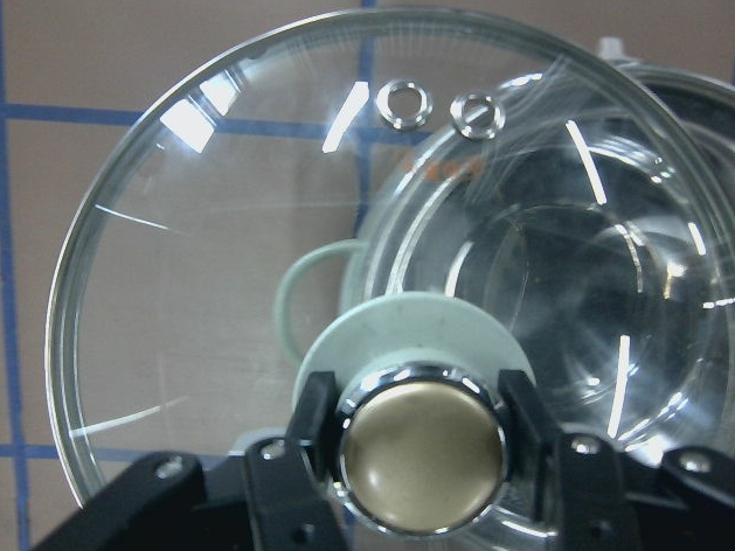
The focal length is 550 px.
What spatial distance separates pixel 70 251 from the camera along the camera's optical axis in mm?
181

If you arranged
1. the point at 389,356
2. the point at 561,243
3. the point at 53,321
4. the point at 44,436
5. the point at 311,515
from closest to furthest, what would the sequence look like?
the point at 311,515
the point at 389,356
the point at 53,321
the point at 561,243
the point at 44,436

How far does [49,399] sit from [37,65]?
25.8 centimetres

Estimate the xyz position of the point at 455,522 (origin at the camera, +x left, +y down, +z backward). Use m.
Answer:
(-0.021, 0.058, -0.129)

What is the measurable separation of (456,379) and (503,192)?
89 mm

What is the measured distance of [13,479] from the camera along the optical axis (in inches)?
15.41

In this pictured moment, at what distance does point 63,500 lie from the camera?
0.394m

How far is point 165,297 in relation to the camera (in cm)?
36.5

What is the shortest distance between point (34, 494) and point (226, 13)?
1.174ft

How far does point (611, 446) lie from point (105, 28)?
1.212ft

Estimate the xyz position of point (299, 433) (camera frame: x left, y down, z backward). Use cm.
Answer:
(1.5, 3.5, -12.0)

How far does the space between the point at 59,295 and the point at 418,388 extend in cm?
12.7

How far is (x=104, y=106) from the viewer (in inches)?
13.85

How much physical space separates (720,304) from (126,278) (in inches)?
12.54

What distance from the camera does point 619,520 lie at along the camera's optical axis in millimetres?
80

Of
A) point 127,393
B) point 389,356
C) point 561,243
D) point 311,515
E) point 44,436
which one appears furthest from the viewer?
point 44,436

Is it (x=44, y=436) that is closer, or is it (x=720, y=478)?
(x=720, y=478)

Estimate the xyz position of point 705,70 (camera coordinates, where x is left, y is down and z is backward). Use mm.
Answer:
(-216, -131, -343)

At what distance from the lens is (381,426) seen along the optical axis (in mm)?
129

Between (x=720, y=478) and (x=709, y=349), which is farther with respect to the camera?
(x=709, y=349)

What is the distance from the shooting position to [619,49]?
341mm

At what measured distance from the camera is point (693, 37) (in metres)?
0.340
